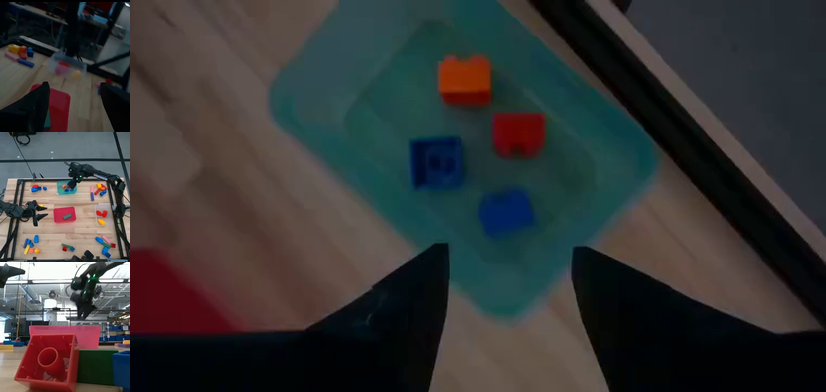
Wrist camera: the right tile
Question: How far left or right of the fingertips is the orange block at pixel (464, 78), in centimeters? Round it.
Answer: left 2 centimeters

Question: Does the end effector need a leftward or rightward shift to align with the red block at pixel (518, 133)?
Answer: right

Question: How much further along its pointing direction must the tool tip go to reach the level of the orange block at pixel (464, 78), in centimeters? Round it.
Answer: 13 centimeters

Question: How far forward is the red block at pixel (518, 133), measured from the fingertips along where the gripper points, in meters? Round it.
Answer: 0.12 meters

